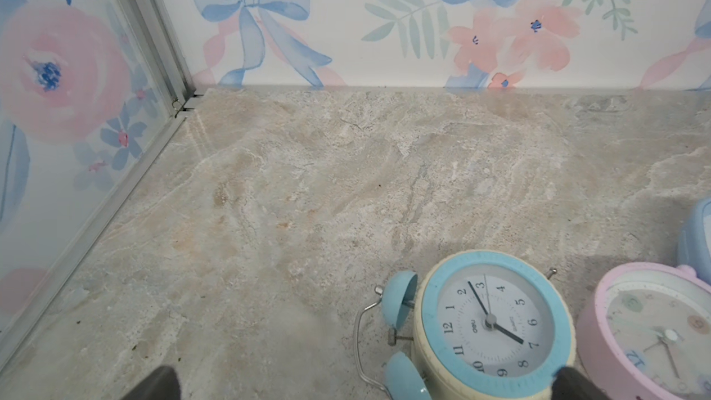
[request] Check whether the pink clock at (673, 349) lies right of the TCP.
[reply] yes
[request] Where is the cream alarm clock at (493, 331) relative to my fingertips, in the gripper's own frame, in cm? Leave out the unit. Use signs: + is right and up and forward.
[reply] [6.4, -7.6, 8.1]
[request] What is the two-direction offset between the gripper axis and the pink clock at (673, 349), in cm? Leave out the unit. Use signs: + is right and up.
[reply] [16.8, -9.3]
